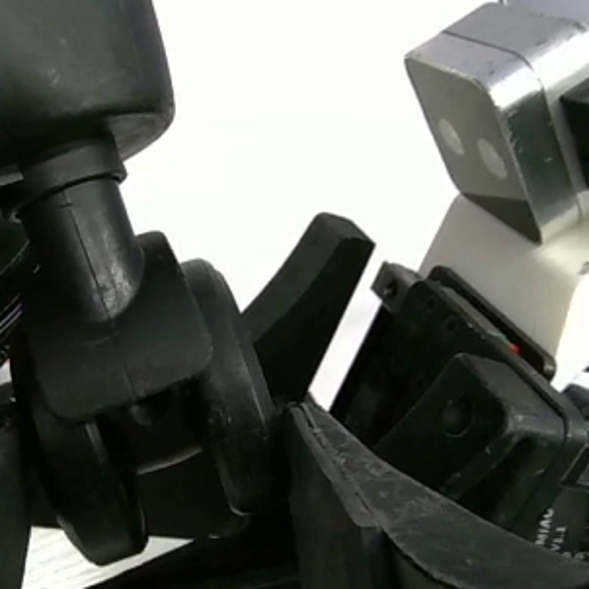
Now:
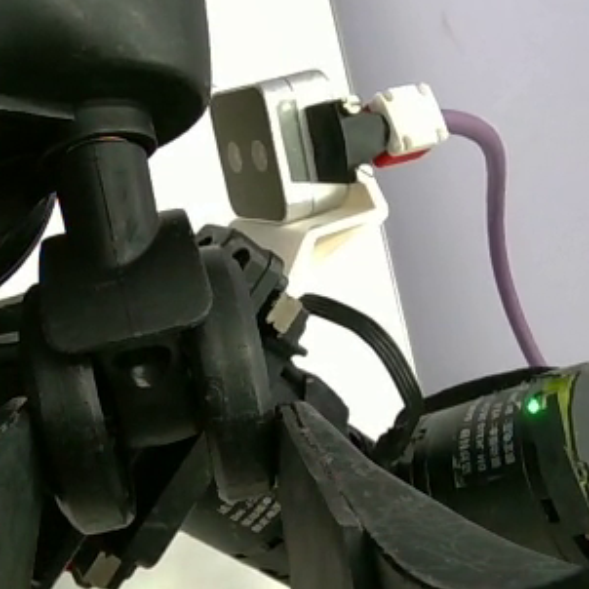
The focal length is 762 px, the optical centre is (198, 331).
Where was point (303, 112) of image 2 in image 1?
moved
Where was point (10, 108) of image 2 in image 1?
out of view
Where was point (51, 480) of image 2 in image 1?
moved
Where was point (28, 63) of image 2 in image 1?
out of view
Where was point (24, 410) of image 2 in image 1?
moved
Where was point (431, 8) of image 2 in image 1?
out of view
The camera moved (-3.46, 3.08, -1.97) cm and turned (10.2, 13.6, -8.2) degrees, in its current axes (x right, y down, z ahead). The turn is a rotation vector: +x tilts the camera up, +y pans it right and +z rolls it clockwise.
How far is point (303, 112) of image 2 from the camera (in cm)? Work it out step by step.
Match in image 1: it moved, so can't triangulate
Estimated depth ≈ 21.9 cm
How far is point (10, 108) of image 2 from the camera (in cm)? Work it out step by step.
Match in image 1: out of view, so can't triangulate
Estimated depth ≈ 13.2 cm
